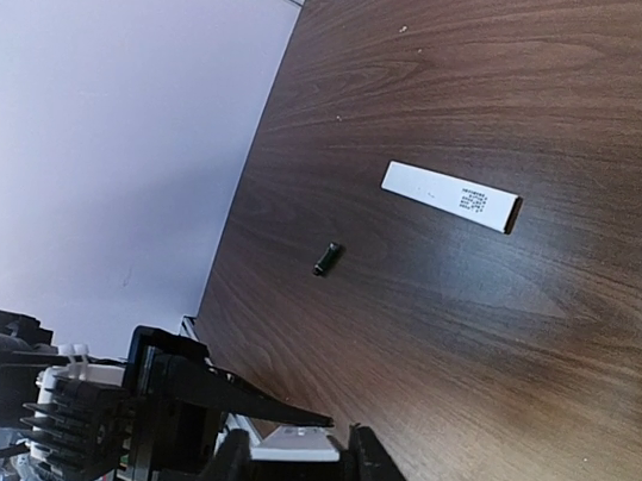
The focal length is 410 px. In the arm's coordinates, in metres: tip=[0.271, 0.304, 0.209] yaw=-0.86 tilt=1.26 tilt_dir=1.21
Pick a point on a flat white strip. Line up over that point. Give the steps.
Flat white strip: pixel (450, 197)
Spot straight below the gripper: (573, 417)
Gap right in the image ≈ -0.047 m
Gap up in the image ≈ 0.187 m
Image right, in the arm's axes = (cos(yaw), sin(yaw)) = (cos(-0.86), sin(-0.86)) = (0.652, -0.758)
Image up, in the arm's axes = (-sin(yaw), cos(yaw)) = (0.758, 0.652)
Move = gap right × image right + gap up × image up = -0.047 × (0.652, -0.758) + 0.187 × (0.758, 0.652) = (0.111, 0.158) m
Target = tip + move = (0.271, 0.304) + (0.111, 0.158) = (0.382, 0.462) m
Length of the move = √(0.111² + 0.158²) = 0.193 m
Lined up to begin with (within 0.02 m)? 0.193 ≥ 0.02, so no
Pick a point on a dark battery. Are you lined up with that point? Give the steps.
Dark battery: pixel (325, 257)
Spot straight below the gripper: (573, 417)
Gap right in the image ≈ -0.210 m
Gap up in the image ≈ 0.208 m
Image right, in the arm's axes = (cos(yaw), sin(yaw)) = (cos(-0.86), sin(-0.86)) = (0.652, -0.758)
Image up, in the arm's axes = (-sin(yaw), cos(yaw)) = (0.758, 0.652)
Move = gap right × image right + gap up × image up = -0.210 × (0.652, -0.758) + 0.208 × (0.758, 0.652) = (0.021, 0.295) m
Target = tip + move = (0.271, 0.304) + (0.021, 0.295) = (0.292, 0.599) m
Length of the move = √(0.021² + 0.295²) = 0.296 m
Lined up (within 0.02 m)? 0.296 ≥ 0.02, so no
